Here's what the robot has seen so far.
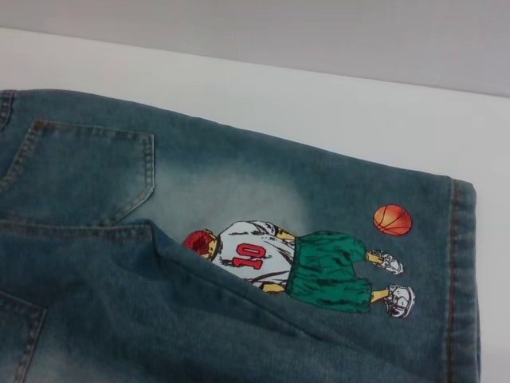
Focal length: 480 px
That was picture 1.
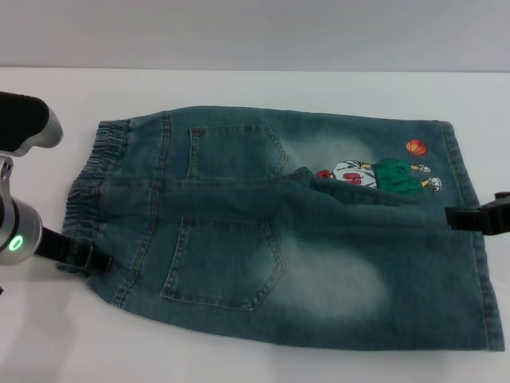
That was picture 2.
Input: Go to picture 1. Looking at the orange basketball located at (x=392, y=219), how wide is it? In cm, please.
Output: 2.7
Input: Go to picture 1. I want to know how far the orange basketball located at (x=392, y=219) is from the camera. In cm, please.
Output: 35.3
